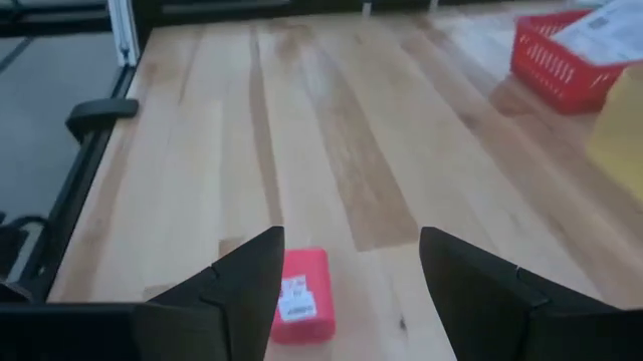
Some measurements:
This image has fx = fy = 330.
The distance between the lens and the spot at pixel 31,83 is 35.2 centimetres.
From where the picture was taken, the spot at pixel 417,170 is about 26.1 centimetres away.
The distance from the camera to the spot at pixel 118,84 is 35.2 centimetres.
